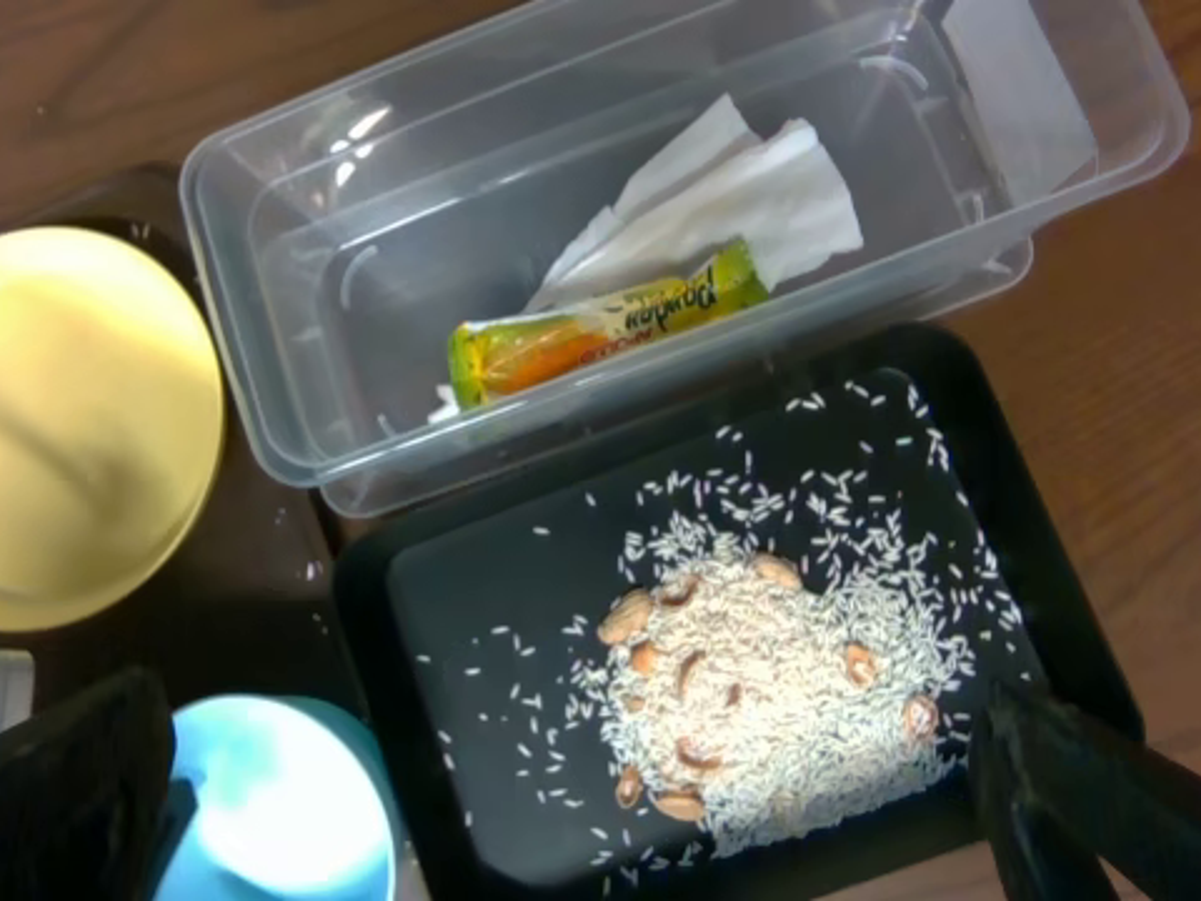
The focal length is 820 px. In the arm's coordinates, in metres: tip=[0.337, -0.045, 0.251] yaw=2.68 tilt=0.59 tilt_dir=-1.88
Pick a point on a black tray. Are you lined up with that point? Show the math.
Black tray: at (454, 574)
Going straight down, the gripper lands at: (625, 623)
Error right in the picture ≈ -0.075 m
Error up in the picture ≈ 0.021 m
Picture right, in the arm's axes = (cos(yaw), sin(yaw)) = (cos(2.68), sin(2.68)) = (-0.895, 0.445)
Picture up, in the arm's axes = (-sin(yaw), cos(yaw)) = (-0.445, -0.895)
Move = error right × picture right + error up × picture up = -0.075 × (-0.895, 0.445) + 0.021 × (-0.445, -0.895) = (0.058, -0.052) m
New position = tip + move = (0.337, -0.045) + (0.058, -0.052) = (0.395, -0.097) m
Length of the move = √(0.058² + (-0.052)²) = 0.078 m
Lined up (within 0.02 m)? 0.078 ≥ 0.02, so no
